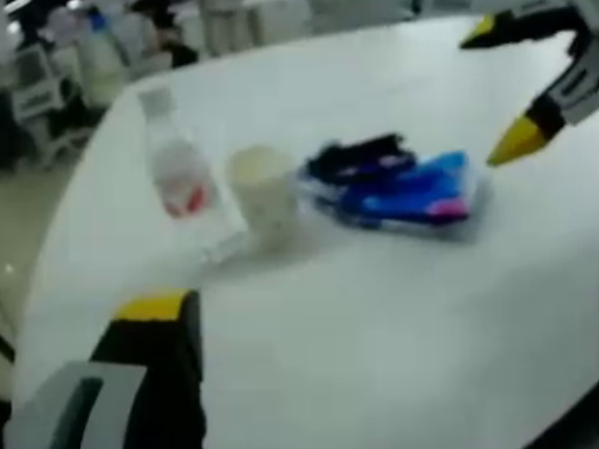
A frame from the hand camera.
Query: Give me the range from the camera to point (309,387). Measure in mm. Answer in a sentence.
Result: Relative to the camera, point (309,387) sits at a depth of 173 millimeters.
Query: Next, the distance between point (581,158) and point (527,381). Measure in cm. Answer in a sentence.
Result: Between point (581,158) and point (527,381), the distance is 24.7 centimeters.
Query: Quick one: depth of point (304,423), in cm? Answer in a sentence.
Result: Point (304,423) sits 16.2 centimeters from the camera.
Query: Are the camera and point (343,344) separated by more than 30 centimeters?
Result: Nope
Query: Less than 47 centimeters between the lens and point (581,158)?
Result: Yep
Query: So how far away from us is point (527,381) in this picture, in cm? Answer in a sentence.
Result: Point (527,381) appears at a camera distance of 16.8 centimeters.
